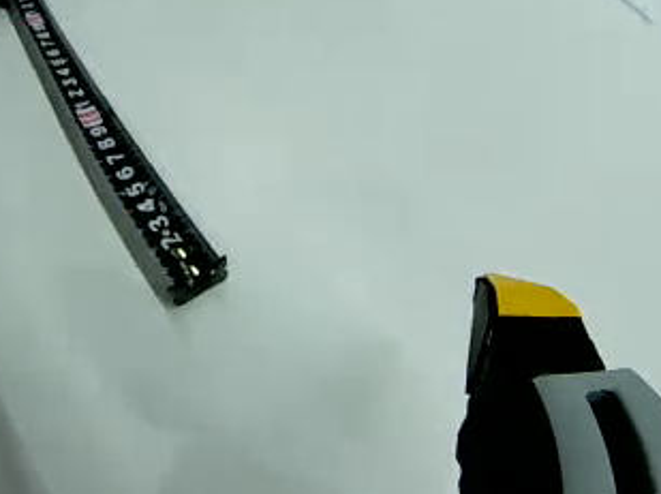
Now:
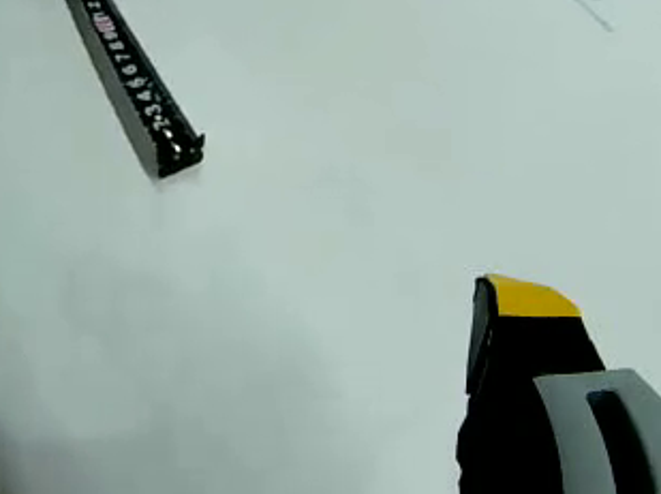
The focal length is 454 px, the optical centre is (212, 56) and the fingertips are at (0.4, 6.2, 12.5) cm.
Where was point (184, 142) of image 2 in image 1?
[203, 262]
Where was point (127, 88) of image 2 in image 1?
[123, 198]
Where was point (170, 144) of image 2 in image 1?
[184, 266]
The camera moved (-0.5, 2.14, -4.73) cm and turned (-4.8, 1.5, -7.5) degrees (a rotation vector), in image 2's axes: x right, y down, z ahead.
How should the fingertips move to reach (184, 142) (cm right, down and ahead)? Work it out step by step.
In image 1: (203, 262)
Lens distortion: too large to triangulate
Depth by eye ≈ 21.5 cm
Right of the camera = (x − centre x) × depth ÷ focal length = (184 − 212) × 21.5 ÷ 454 = -1.3 cm
Down from the camera = (y − centre y) × depth ÷ focal length = (142 − 56) × 21.5 ÷ 454 = 4.1 cm
From the fingertips = (right, down, depth) − fingertips = (-1.3, 4.1, 21.5) − (0.4, 6.2, 12.5) = (-1.7, -2.1, 9.0) cm
Would the fingertips close on that exact spot? no
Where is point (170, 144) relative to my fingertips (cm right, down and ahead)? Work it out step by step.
In image 1: (184, 266)
Lens distortion: too large to triangulate
Depth by eye ≈ 21.4 cm
Right of the camera = (x − centre x) × depth ÷ focal length = (170 − 212) × 21.4 ÷ 454 = -2.0 cm
Down from the camera = (y − centre y) × depth ÷ focal length = (144 − 56) × 21.4 ÷ 454 = 4.1 cm
From the fingertips = (right, down, depth) − fingertips = (-2.0, 4.1, 21.4) − (0.4, 6.2, 12.5) = (-2.4, -2.1, 8.9) cm
Would the fingertips close on that exact spot? no
